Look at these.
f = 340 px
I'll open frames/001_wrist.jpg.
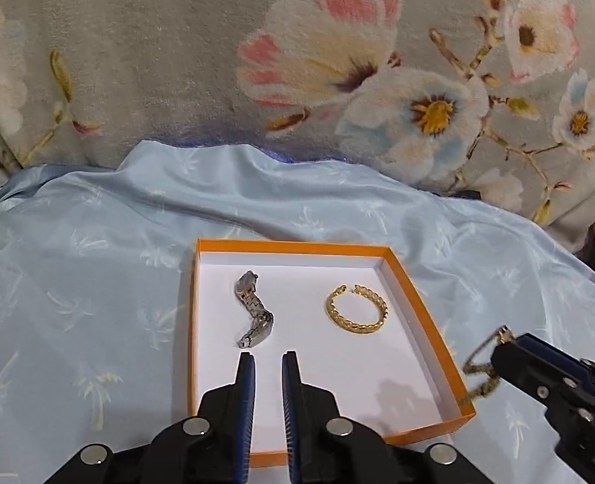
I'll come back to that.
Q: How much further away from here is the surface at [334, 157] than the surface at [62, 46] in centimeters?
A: 19.4cm
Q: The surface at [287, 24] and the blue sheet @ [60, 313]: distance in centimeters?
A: 36.2cm
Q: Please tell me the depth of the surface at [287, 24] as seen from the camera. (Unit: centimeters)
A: 31.2cm
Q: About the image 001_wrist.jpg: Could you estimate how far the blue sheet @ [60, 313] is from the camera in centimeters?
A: 22.7cm
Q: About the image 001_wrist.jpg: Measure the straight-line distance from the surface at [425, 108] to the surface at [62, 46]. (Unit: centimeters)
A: 45.5cm
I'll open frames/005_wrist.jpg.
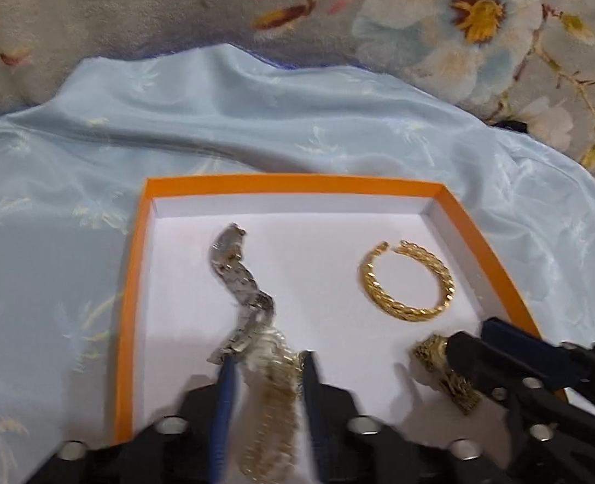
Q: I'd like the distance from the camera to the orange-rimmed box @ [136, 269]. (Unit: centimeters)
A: 14.4cm
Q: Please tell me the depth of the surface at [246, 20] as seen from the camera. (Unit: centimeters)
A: 25.2cm
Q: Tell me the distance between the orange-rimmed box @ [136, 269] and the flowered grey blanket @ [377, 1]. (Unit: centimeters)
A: 29.9cm
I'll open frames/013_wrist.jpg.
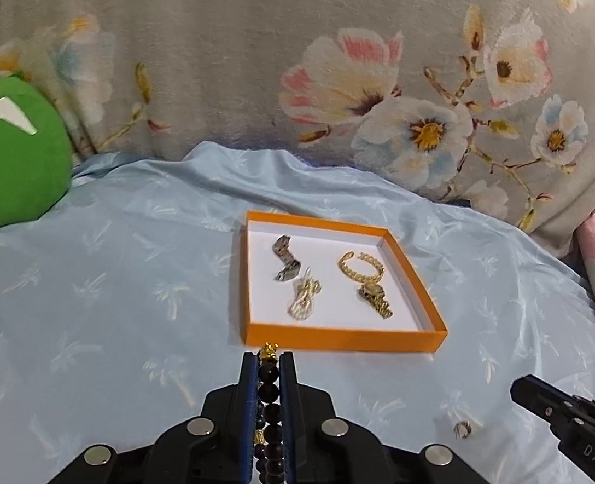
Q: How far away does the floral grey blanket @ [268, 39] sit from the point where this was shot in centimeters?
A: 43.0cm
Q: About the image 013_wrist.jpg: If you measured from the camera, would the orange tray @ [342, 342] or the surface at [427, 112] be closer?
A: the orange tray @ [342, 342]
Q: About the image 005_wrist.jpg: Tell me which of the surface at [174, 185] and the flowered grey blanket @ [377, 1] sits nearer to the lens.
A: the surface at [174, 185]
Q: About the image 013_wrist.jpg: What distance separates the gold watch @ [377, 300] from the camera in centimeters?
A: 37.2cm
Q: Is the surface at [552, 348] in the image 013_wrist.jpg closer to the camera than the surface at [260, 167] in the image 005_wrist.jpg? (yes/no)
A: no
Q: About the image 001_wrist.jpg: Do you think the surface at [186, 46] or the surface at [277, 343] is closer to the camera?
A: the surface at [277, 343]
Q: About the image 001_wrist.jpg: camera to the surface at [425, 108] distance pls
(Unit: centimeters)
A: 40.2cm
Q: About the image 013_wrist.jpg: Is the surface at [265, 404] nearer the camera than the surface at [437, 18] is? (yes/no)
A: yes
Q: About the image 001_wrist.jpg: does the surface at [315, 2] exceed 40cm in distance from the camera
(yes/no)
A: no
